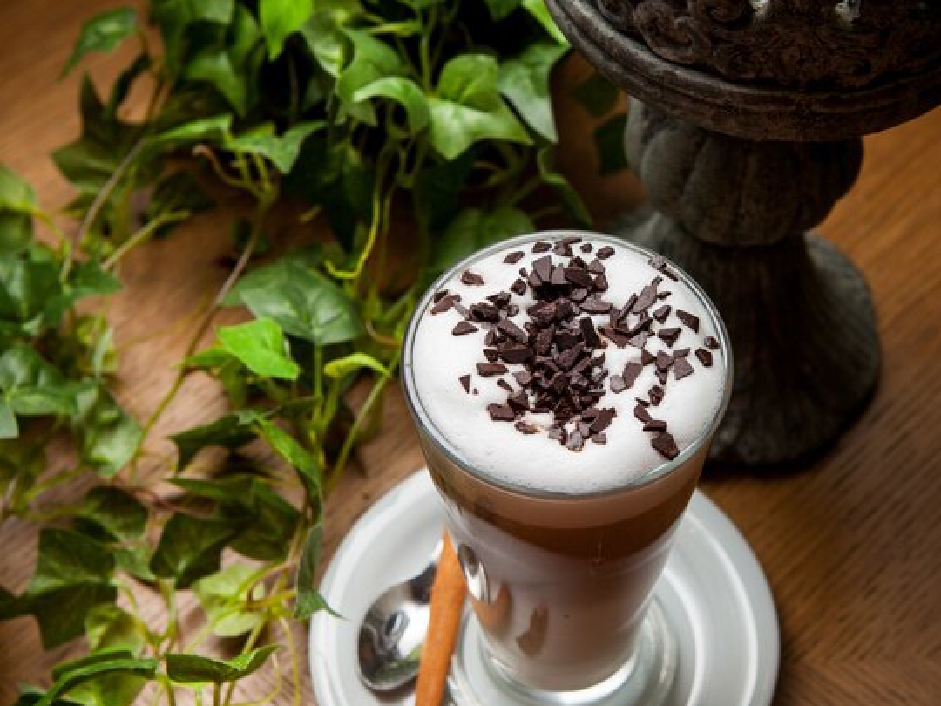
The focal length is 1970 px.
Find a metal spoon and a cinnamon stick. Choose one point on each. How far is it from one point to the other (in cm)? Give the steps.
Metal spoon: at (396, 631), depth ≈ 58.6 cm
Cinnamon stick: at (438, 647), depth ≈ 58.1 cm
Difference in the image plane ≈ 1.3 cm
Depth difference = 58.6 − 58.1 = 0.5 cm
Total distance = √(difference in the image plane² + depth difference²) = √(1.3² + 0.5²) = 1.4 cm
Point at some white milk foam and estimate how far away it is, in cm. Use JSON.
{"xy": [542, 448], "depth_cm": 48.6}
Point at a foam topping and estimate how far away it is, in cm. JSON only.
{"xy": [568, 363], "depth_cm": 49.4}
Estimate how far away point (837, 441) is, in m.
0.631
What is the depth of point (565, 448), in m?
0.485
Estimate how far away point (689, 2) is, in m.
0.495
